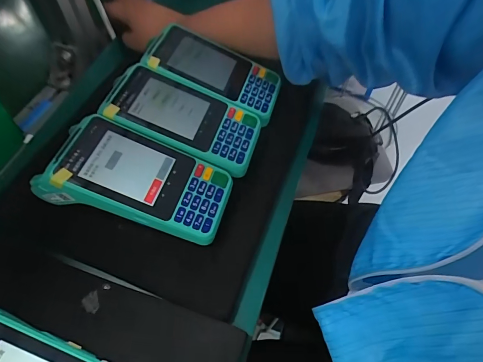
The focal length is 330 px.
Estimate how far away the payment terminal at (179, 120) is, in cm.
33.7
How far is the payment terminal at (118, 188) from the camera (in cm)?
30.4
